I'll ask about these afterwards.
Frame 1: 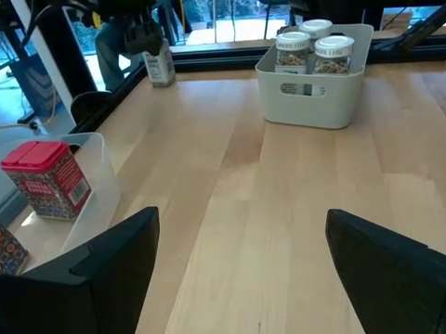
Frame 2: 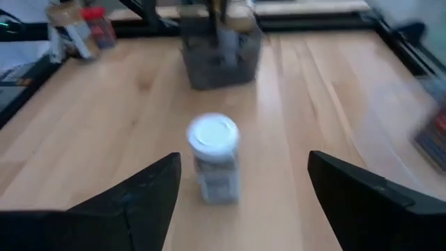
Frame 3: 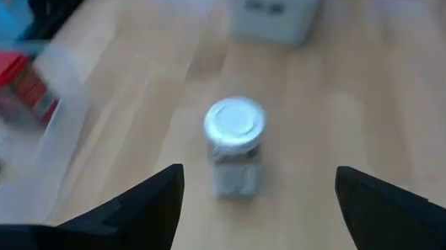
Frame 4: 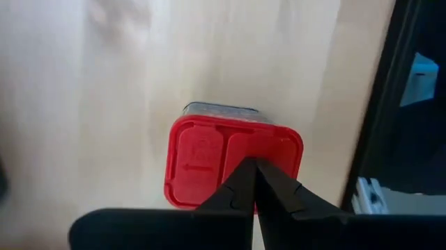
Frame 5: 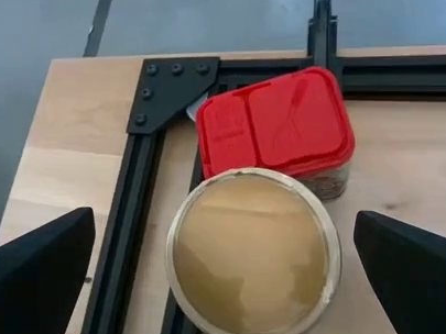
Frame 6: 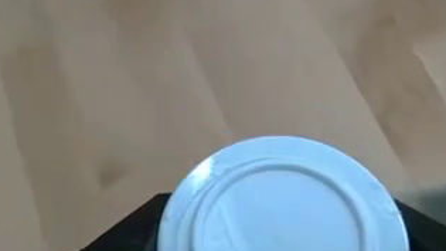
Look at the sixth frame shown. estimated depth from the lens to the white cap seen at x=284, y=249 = 3.1 inches.
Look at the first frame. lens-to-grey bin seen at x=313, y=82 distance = 15.0 inches.
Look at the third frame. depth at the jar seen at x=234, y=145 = 7.7 inches.
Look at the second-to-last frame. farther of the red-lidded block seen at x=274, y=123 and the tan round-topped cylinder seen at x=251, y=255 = The red-lidded block.
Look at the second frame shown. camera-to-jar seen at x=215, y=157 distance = 7.9 inches.
